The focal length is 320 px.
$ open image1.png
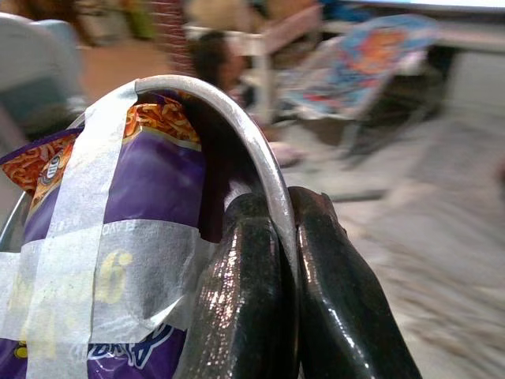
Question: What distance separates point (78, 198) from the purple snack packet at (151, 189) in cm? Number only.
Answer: 3

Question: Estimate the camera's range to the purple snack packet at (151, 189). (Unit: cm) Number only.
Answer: 10

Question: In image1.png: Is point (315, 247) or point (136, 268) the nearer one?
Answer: point (315, 247)

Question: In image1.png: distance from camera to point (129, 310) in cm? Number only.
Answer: 9

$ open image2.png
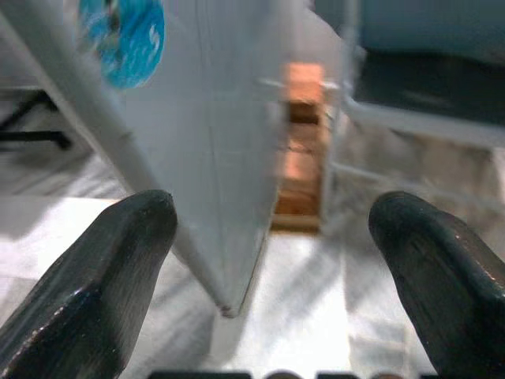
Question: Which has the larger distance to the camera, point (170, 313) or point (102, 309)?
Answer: point (170, 313)

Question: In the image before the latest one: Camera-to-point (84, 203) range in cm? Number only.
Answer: 11

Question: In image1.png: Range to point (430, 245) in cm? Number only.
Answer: 92

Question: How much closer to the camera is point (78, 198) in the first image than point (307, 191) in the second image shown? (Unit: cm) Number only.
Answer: 70

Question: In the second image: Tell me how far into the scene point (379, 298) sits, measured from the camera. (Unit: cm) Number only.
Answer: 76

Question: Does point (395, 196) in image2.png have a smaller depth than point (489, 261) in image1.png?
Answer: Yes

